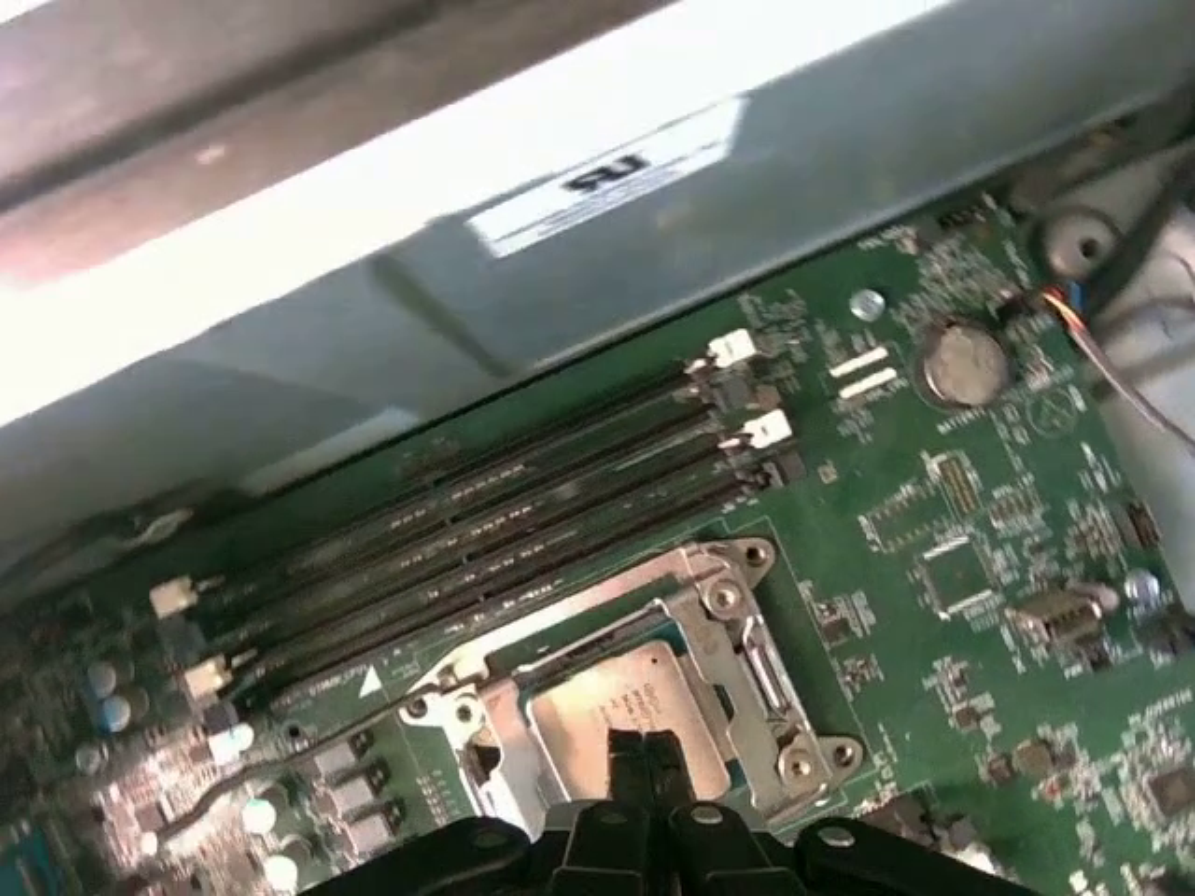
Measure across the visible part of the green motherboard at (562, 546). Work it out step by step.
Physical span ≈ 25.3 cm
Endpoints: (165, 546), (1158, 546)
Span in the image = 1158 − 165 = 993 px
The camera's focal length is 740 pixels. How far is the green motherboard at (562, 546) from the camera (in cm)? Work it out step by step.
Depth = focal length × physical span ÷ span in the image = 740 × 25.3 ÷ 993 = 18.9 cm
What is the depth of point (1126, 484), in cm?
18.9
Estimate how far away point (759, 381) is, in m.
0.19
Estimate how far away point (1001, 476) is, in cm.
18.8
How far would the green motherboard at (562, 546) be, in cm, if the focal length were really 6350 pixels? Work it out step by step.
Depth = focal length × physical span ÷ span in the image = 6350 × 25.3 ÷ 993 = 161.8 cm
